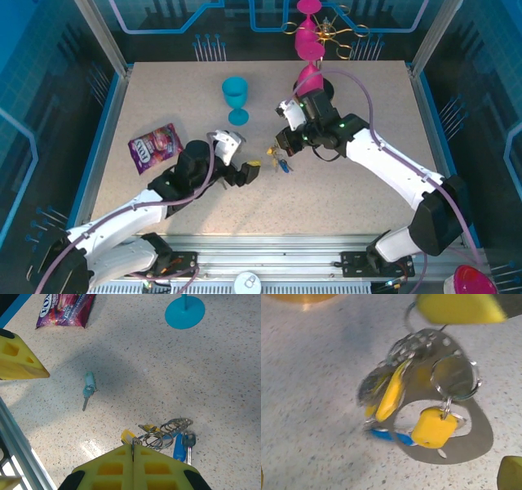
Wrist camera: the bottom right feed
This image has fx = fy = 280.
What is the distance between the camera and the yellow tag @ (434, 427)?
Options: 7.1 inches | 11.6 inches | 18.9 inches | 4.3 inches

7.1 inches

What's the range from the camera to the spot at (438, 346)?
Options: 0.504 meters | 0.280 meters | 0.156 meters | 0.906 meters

0.156 meters

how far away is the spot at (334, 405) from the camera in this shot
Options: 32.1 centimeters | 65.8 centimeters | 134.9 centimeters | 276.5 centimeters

32.1 centimeters

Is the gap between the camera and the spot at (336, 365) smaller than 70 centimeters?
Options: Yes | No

Yes

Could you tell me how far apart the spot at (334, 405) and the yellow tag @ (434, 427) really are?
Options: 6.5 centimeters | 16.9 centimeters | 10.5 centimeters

16.9 centimeters

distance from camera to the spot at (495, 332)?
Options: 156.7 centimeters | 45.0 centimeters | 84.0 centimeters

45.0 centimeters

